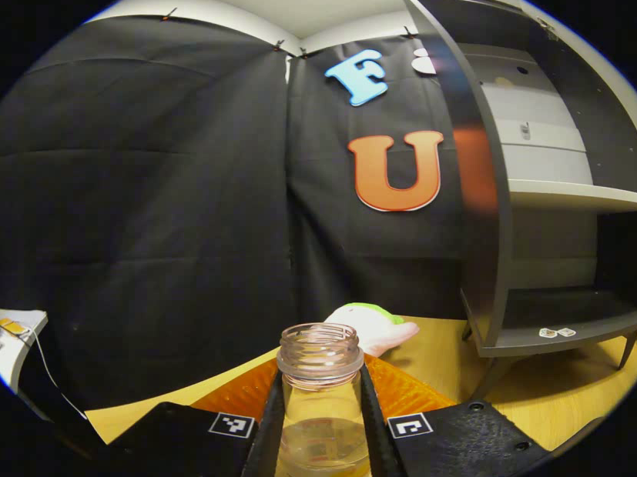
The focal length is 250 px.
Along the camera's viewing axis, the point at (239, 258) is 28.4 inches out.
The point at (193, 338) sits 24.5 inches from the camera.
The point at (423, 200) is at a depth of 24.3 inches.
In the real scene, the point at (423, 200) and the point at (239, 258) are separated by 22.5 inches, point to point.
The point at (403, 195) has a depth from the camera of 25.5 inches.
